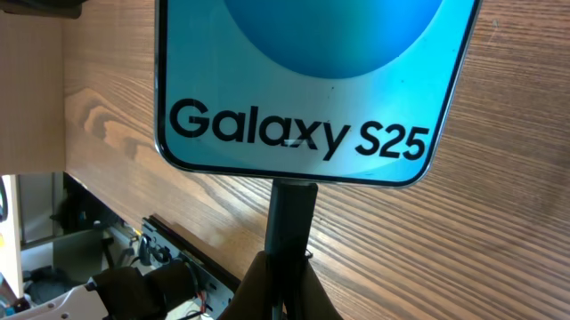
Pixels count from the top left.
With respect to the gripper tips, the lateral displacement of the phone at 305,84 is 0.6 centimetres right.
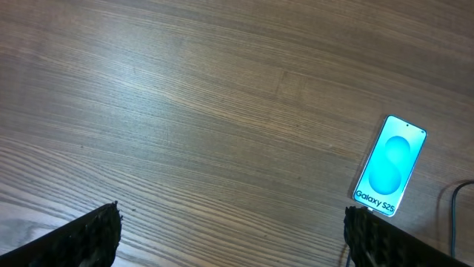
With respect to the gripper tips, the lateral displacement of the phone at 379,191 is 22.1 centimetres right.
